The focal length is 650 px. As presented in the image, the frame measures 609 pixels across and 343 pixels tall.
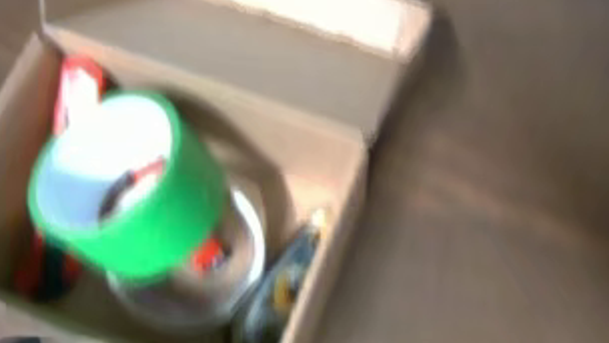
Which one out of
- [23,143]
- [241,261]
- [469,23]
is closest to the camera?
[23,143]

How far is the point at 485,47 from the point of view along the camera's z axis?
17.76 inches

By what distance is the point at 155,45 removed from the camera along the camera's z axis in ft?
1.221

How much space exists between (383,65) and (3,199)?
23.7 centimetres

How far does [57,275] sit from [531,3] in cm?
36.9

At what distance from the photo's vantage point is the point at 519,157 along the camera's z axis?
0.423 meters

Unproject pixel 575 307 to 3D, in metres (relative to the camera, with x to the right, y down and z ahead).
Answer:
(0.167, 0.084, 0.390)

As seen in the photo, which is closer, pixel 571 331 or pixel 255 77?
pixel 255 77

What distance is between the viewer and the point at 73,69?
374 mm

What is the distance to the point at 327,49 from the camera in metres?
0.419

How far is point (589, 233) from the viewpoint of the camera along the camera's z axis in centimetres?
40.3

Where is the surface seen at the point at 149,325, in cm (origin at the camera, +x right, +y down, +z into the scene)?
(-9.3, 9.3, 40.3)

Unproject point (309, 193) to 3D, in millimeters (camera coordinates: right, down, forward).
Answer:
(4, 14, 425)

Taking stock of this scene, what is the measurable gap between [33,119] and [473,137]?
0.274 m

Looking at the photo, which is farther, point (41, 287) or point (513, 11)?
point (513, 11)

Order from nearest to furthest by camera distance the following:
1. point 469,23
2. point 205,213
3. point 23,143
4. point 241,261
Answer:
point 205,213 → point 23,143 → point 241,261 → point 469,23

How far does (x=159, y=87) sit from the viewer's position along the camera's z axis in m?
0.375

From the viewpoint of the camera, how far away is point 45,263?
400mm

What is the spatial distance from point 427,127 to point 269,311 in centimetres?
16.2

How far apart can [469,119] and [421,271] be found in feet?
0.359

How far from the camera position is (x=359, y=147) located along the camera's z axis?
32.7 centimetres

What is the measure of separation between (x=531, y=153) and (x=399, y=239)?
0.107 meters

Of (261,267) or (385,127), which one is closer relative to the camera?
(261,267)
